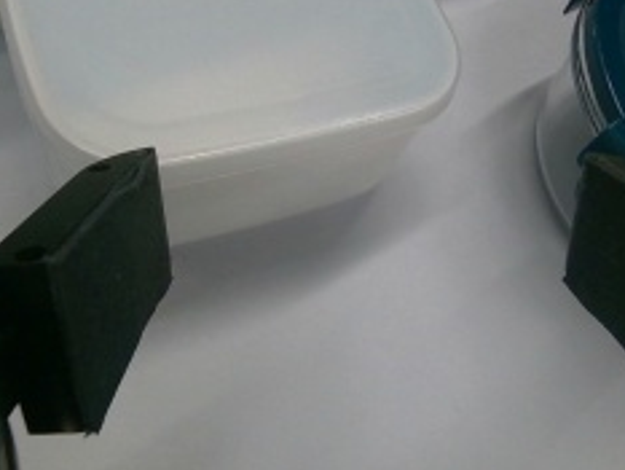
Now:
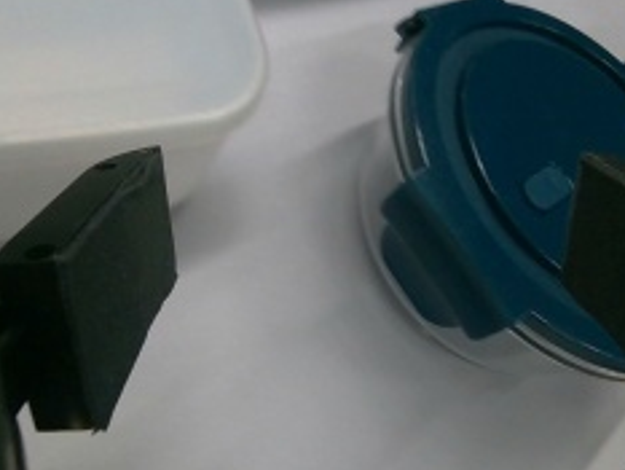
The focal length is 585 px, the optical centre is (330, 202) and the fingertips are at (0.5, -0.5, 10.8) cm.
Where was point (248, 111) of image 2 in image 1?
[448, 97]
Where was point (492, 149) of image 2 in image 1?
out of view
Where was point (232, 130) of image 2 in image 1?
[433, 117]
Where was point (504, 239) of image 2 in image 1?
out of view
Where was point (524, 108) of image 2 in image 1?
out of view
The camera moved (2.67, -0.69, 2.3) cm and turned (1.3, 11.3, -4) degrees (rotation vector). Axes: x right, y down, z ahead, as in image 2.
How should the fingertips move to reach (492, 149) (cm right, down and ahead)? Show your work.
Match in image 1: out of view, so can't triangulate
Depth by eye ~ 18.7 cm
Right of the camera = (x - centre x) * depth / focal length = (492 - 330) * 18.7 / 585 = 5.2 cm
Down from the camera = (y - centre y) * depth / focal length = (149 - 202) * 18.7 / 585 = -1.7 cm
Offset = (right, down, depth) - fingertips = (5.2, -1.7, 18.7) - (0.5, -0.5, 10.8) = (4.7, -1.2, 7.9) cm
Would closing now pinch that exact spot? no
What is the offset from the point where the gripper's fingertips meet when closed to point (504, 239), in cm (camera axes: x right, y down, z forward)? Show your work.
Match in image 1: out of view, so can't triangulate
Depth by eye ~ 17.3 cm
Right of the camera = (x - centre x) * depth / focal length = (504 - 330) * 17.3 / 585 = 5.1 cm
Down from the camera = (y - centre y) * depth / focal length = (239 - 202) * 17.3 / 585 = 1.1 cm
Offset = (right, down, depth) - fingertips = (5.1, 1.1, 17.3) - (0.5, -0.5, 10.8) = (4.6, 1.6, 6.5) cm
Would closing now pinch that exact spot? no
